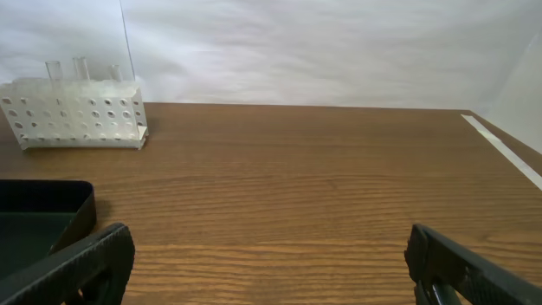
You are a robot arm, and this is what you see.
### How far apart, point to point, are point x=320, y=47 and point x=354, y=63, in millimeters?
roughly 83 mm

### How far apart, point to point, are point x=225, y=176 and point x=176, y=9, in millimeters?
roughly 330 mm

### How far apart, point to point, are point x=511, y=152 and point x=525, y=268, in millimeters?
roughly 303 mm

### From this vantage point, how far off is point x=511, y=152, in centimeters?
roughly 51.9 cm

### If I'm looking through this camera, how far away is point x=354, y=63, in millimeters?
roughly 596 mm

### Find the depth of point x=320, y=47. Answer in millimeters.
roughly 571 mm

